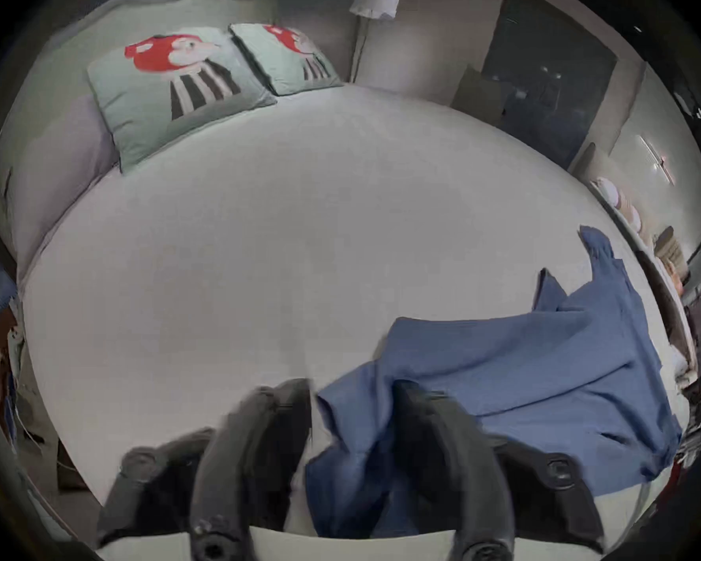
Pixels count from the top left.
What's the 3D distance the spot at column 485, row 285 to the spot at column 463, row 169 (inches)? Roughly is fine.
Approximately 9 inches.
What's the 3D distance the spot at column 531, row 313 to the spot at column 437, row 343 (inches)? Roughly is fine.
Approximately 4 inches.
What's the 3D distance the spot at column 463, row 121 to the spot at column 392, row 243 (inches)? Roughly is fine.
Approximately 33 inches.
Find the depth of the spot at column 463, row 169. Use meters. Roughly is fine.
Approximately 0.30 meters.
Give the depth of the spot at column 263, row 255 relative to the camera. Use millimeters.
Approximately 156 millimeters.
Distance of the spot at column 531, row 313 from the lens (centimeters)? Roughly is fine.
Approximately 16 centimeters.
